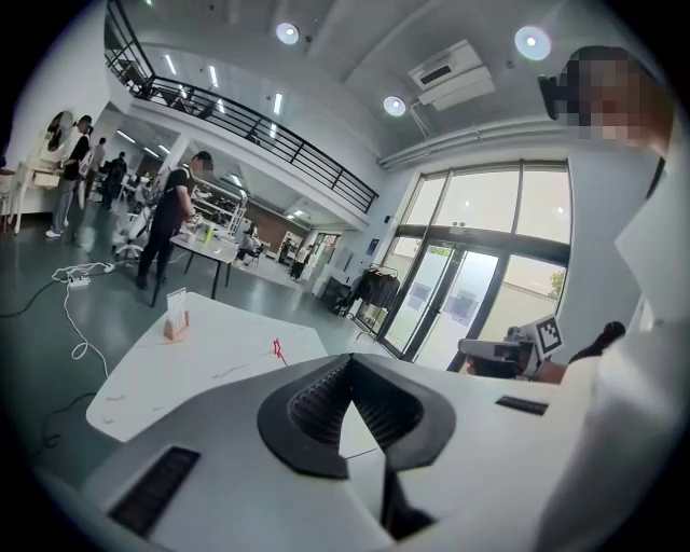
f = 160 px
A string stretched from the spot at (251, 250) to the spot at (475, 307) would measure 5.98 m.
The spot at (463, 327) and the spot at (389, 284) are 1.50 m apart.
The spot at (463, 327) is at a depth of 2.14 m.
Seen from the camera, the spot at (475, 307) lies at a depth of 2.08 m.
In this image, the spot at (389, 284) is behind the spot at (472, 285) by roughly 0.89 m.
